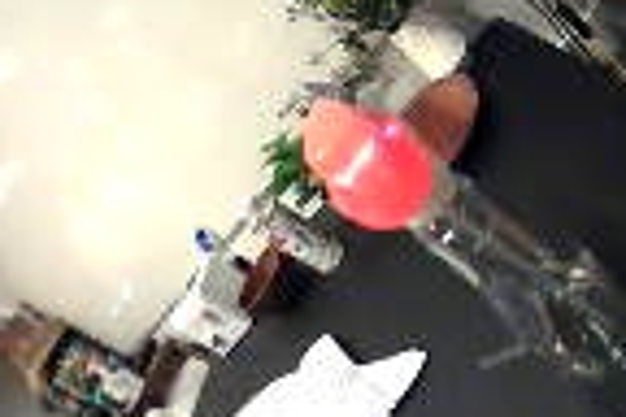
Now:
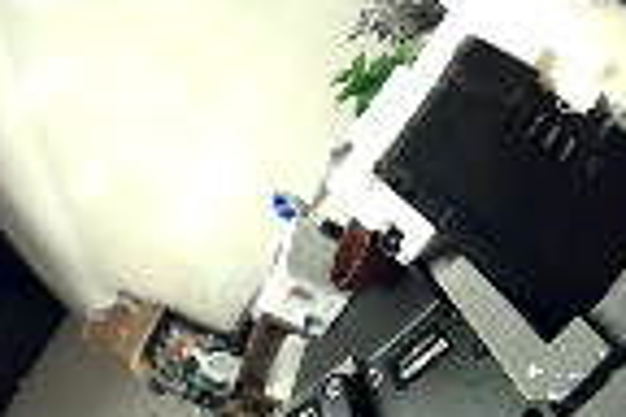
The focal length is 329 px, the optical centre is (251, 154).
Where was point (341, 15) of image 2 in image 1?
[273, 85]
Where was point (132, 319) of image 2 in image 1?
[33, 332]
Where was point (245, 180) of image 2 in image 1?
[164, 211]
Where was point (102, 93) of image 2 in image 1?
[47, 109]
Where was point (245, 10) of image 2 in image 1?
[197, 70]
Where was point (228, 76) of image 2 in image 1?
[170, 120]
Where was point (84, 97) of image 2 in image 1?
[28, 109]
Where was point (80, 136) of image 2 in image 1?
[14, 144]
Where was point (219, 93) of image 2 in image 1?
[159, 132]
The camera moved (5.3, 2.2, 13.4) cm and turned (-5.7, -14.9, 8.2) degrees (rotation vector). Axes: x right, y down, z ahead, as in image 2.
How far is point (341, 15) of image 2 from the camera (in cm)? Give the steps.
Match in image 1: (273, 85)
Lens distortion: too large to triangulate
Depth ≈ 62.5 cm
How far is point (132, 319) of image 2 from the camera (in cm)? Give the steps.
Match in image 1: (33, 332)
Lens distortion: too large to triangulate
Depth ≈ 226.5 cm
